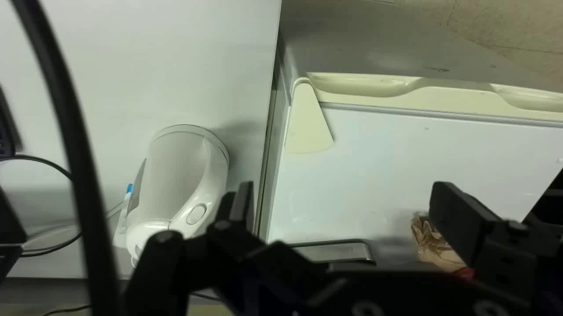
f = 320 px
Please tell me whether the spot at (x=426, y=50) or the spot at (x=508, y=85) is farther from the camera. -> the spot at (x=426, y=50)
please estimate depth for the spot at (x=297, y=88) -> around 42.4 cm
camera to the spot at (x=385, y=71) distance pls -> around 46.8 cm
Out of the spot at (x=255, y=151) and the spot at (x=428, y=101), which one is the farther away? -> the spot at (x=255, y=151)
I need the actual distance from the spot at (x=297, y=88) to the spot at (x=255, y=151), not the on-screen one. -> around 25.3 cm
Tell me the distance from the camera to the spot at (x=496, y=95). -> around 45.7 cm
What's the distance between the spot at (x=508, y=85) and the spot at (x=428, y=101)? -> around 12.5 cm
